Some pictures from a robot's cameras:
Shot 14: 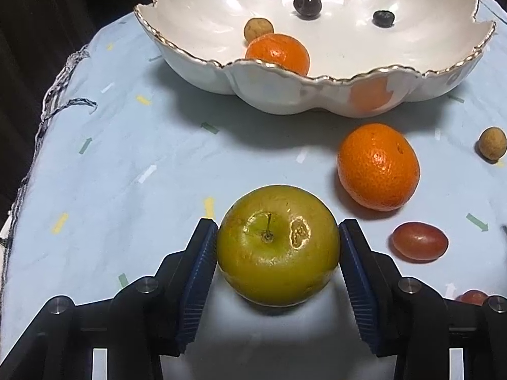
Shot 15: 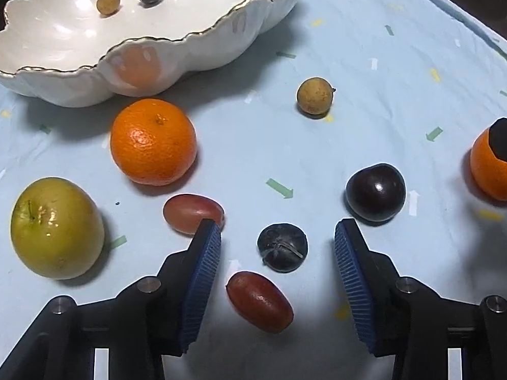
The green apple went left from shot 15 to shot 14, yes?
no
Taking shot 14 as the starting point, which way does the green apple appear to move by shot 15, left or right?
left
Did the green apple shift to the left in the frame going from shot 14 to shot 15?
yes
